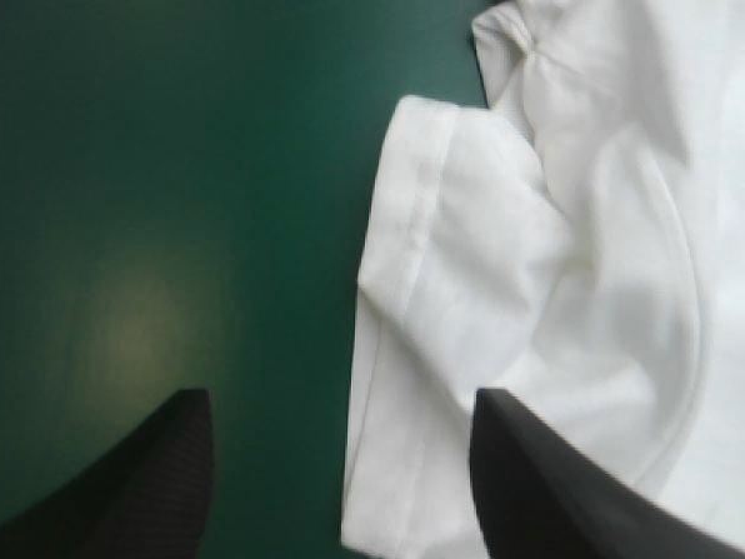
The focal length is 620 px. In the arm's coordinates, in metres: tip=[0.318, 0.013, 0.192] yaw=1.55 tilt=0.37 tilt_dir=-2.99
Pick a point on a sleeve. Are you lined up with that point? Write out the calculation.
Sleeve: pixel (414, 314)
Where the gripper would land: (364, 350)
Error right in the image ≈ 0.019 m
Error up in the image ≈ 0.014 m
Image right, in the arm's axes = (cos(yaw), sin(yaw)) = (cos(1.55), sin(1.55)) = (0.021, 1.000)
Image up, in the arm's axes = (-sin(yaw), cos(yaw)) = (-1.000, 0.021)
Move = error right · image right + error up · image up = 0.019 · (0.021, 1.000) + 0.014 · (-1.000, 0.021) = (-0.014, 0.019) m
Goal = tip + move = (0.318, 0.013) + (-0.014, 0.019) = (0.304, 0.032) m
Distance to move = √((-0.014)² + 0.019²) = 0.024 m
Lined up (within 0.02 m)? 0.024 ≥ 0.02, so no
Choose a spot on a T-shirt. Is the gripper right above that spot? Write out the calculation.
T-shirt: pixel (619, 251)
Where the gripper would land: (364, 350)
Error right in the image ≈ 0.086 m
Error up in the image ≈ 0.035 m
Image right, in the arm's axes = (cos(yaw), sin(yaw)) = (cos(1.55), sin(1.55)) = (0.021, 1.000)
Image up, in the arm's axes = (-sin(yaw), cos(yaw)) = (-1.000, 0.021)
Move = error right · image right + error up · image up = 0.086 · (0.021, 1.000) + 0.035 · (-1.000, 0.021) = (-0.033, 0.087) m
Goal = tip + move = (0.318, 0.013) + (-0.033, 0.087) = (0.285, 0.100) m
Distance to move = √((-0.033)² + 0.087²) = 0.093 m
Lined up (within 0.02 m)? 0.093 ≥ 0.02, so no
